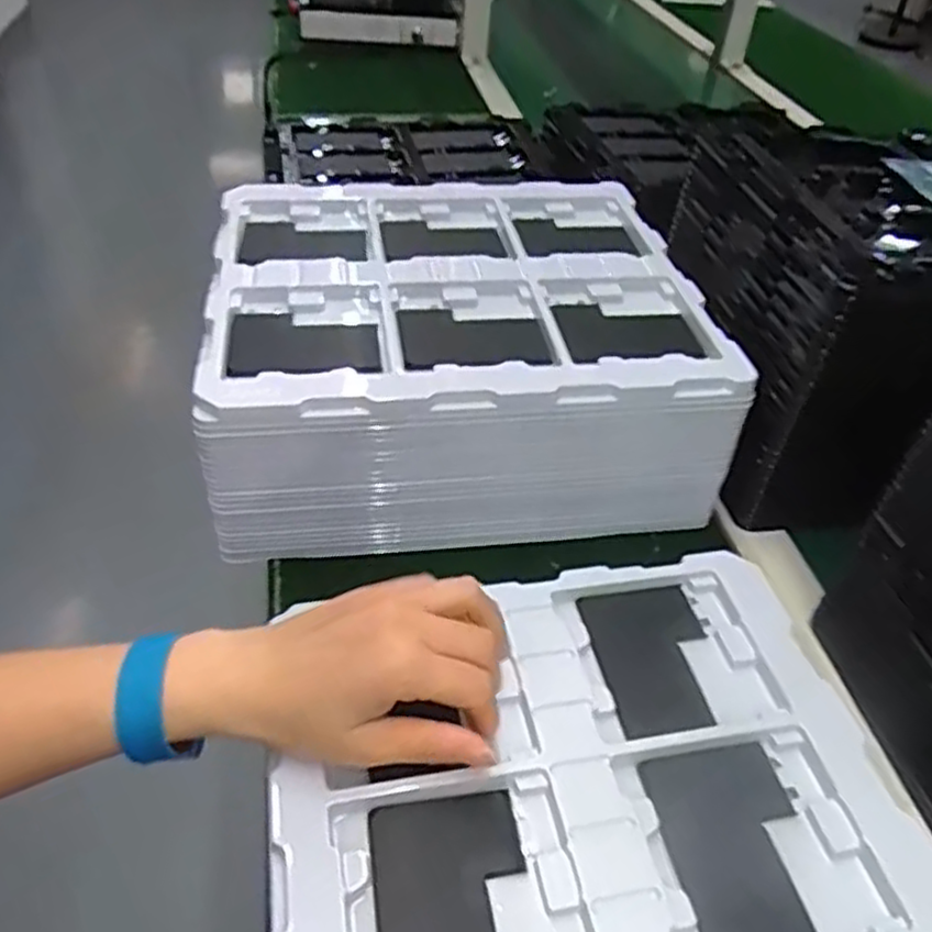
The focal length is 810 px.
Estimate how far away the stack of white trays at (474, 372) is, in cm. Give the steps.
Endpoints: (195, 372), (756, 372)
Actual size ≈ 40.2 cm
Apparent size = 756 - 195 = 561 px
Depth = focal length · actual size / apparent size = 810 · 40.2 / 561 = 58.0 cm
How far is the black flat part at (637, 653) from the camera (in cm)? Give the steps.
Endpoints: (636, 589), (660, 735)
Actual size ≈ 7.8 cm
Apparent size = √((660 - 636)² + (735 - 589)²) = 148 px
Depth = focal length · actual size / apparent size = 810 · 7.8 / 148 = 42.7 cm
